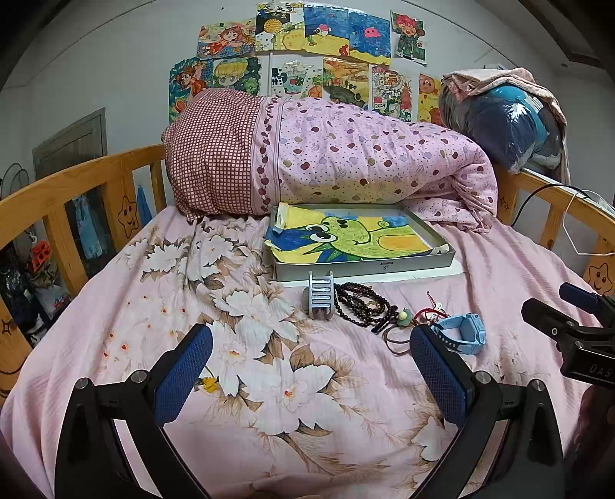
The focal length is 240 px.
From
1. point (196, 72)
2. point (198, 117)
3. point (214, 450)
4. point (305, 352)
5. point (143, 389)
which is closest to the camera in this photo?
point (143, 389)

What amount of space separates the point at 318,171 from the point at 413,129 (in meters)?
0.310

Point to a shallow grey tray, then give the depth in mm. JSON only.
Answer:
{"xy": [361, 267], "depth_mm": 372}

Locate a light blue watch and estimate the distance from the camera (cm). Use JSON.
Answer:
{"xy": [463, 333], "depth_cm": 25.3}

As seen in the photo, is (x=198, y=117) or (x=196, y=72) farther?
(x=196, y=72)

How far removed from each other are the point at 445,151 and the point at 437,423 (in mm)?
568

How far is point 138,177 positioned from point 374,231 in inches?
50.46

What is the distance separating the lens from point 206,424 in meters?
0.160

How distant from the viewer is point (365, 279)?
37.8 centimetres

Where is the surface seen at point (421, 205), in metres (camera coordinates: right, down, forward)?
(0.314, -0.150, 0.595)

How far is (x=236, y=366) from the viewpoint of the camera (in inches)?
8.86

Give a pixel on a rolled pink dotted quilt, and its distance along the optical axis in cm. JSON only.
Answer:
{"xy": [346, 161], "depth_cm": 48.8}

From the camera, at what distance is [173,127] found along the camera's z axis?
0.565 meters

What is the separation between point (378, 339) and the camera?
0.871 feet

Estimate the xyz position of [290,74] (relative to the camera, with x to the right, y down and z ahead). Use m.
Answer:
(-0.092, -0.928, 0.920)

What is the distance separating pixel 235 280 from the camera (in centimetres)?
35.3

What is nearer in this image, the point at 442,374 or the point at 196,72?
the point at 442,374

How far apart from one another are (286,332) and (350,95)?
1.239 m

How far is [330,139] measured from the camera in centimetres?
50.4

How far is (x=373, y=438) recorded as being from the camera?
0.512 ft
